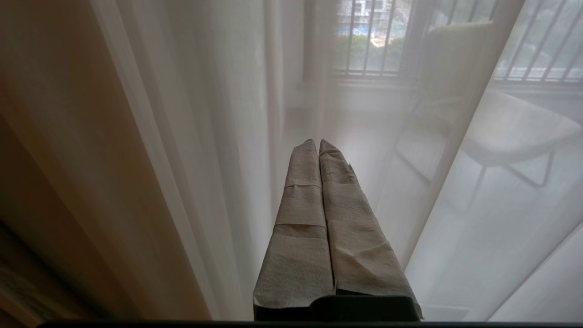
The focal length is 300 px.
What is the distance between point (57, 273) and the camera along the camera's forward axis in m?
0.639

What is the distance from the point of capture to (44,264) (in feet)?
2.027

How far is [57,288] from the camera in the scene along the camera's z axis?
2.111 ft

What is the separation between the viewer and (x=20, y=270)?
57.6 cm

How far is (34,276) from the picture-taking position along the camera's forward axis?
0.601 m
